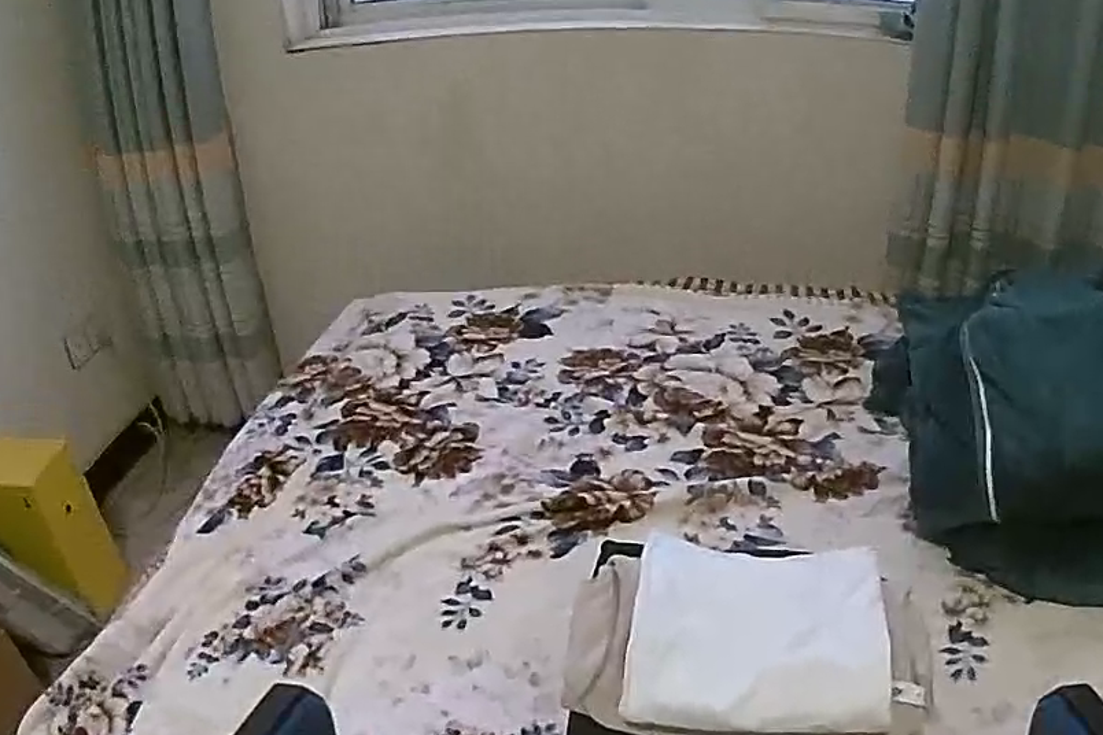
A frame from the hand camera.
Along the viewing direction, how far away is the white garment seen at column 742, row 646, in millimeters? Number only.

660

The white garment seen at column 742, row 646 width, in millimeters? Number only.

209

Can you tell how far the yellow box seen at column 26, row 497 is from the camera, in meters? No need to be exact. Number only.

1.24

